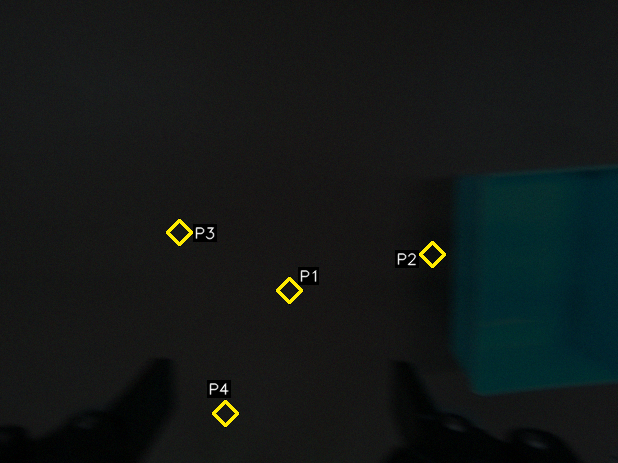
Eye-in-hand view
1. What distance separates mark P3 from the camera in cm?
56.2 cm
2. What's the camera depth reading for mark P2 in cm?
59.2 cm
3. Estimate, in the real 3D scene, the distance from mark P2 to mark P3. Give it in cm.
39.3 cm
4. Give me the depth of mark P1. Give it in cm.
59.4 cm
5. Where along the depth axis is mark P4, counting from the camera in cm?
64.2 cm
